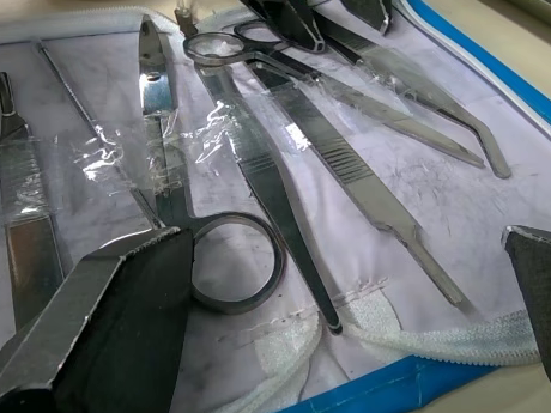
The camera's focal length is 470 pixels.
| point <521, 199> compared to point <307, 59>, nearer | point <521, 199> |
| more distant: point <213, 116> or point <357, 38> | point <357, 38> |
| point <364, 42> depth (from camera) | 6.5 in |
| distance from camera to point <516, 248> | 3.8 in |
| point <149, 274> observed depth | 3.0 in |
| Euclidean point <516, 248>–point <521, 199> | 1.0 in |
